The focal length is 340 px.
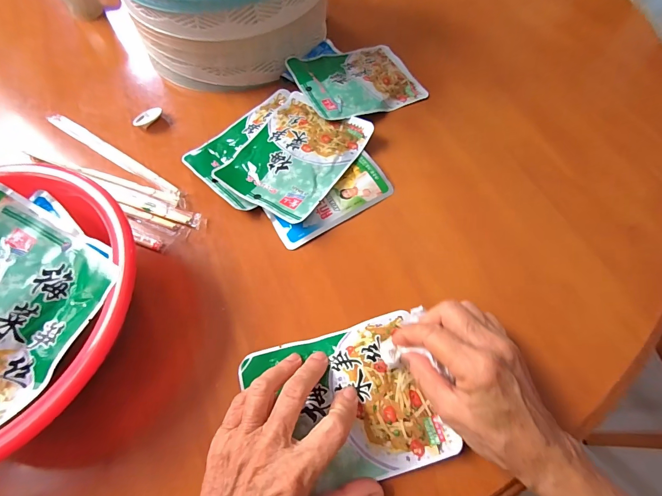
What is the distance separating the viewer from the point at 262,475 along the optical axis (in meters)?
0.212

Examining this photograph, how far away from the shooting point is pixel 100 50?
51.6 centimetres

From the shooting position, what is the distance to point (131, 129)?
404 mm

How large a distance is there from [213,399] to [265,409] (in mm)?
64

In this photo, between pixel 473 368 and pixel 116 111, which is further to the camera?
pixel 116 111

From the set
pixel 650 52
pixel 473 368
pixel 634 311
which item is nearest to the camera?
pixel 473 368

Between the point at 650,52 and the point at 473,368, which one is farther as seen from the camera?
the point at 650,52

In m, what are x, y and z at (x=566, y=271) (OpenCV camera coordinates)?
(0.220, 0.022, 0.318)

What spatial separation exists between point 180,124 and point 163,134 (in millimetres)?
24

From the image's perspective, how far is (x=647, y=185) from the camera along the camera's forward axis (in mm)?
360

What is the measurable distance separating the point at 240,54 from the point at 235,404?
369 mm

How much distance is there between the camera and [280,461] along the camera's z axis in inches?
8.40

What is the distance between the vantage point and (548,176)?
0.366 meters

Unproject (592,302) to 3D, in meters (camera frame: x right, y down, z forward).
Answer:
(0.233, 0.049, 0.304)

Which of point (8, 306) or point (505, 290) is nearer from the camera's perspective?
point (8, 306)

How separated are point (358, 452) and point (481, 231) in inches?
8.89

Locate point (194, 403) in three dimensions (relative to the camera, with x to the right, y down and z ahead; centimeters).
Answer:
(-11.0, 12.6, 27.5)

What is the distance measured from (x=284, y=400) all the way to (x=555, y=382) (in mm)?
219

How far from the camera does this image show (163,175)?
370 millimetres

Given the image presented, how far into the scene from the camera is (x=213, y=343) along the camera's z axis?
29.2cm

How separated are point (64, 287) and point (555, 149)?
0.481 m

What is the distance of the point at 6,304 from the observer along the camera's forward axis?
0.775 feet

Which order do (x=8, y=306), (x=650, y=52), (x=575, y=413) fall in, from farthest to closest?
(x=650, y=52) > (x=575, y=413) > (x=8, y=306)
